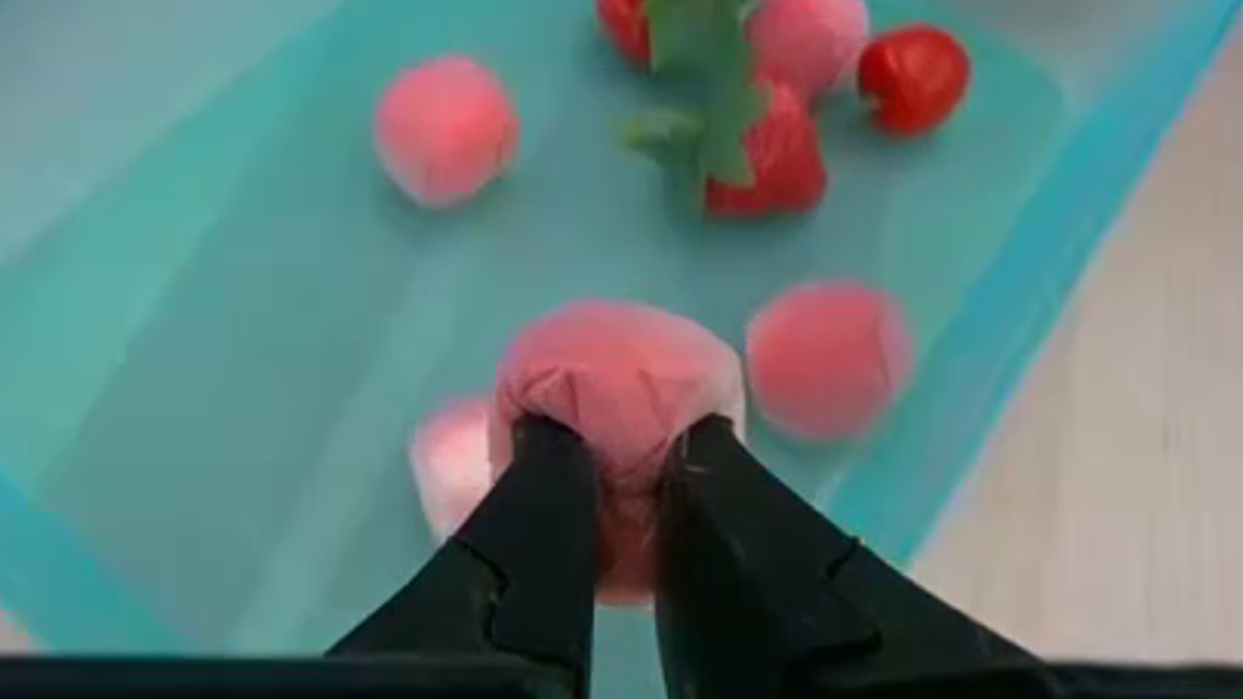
Q1. If you listed the objects in the order a Hebrew reader scans a line, which comes first, the red strawberry at <783, 140> or the pink berry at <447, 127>?
A: the pink berry B: the red strawberry
A1. B: the red strawberry

Q2. If the picture were gradually cropped from its left side, which of the pink berry or the red strawberry at <783, 140> would survive longer?
A: the pink berry B: the red strawberry
A2. B: the red strawberry

